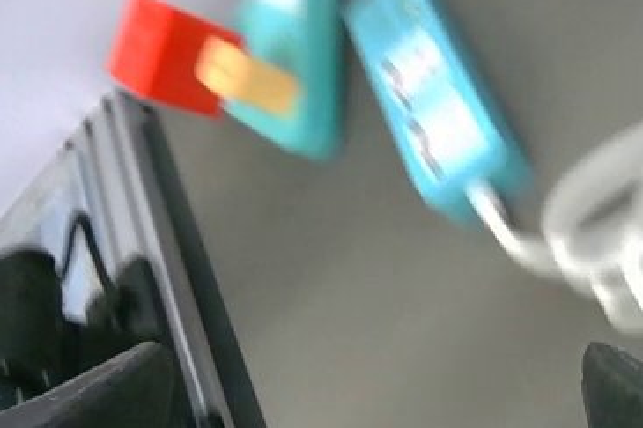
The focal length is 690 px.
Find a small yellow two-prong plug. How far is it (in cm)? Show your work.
Pixel: (245, 80)
Endpoints: (236, 100), (257, 60)
Apparent size = √((257 − 236)² + (100 − 60)²) = 45 px
Actual size ≈ 2.6 cm
Distance from the camera = focal length × actual size ÷ apparent size = 690 × 2.6 ÷ 45 = 39.9 cm
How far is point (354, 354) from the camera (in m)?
0.372
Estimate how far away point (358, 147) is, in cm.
42.1
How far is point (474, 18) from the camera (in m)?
0.397
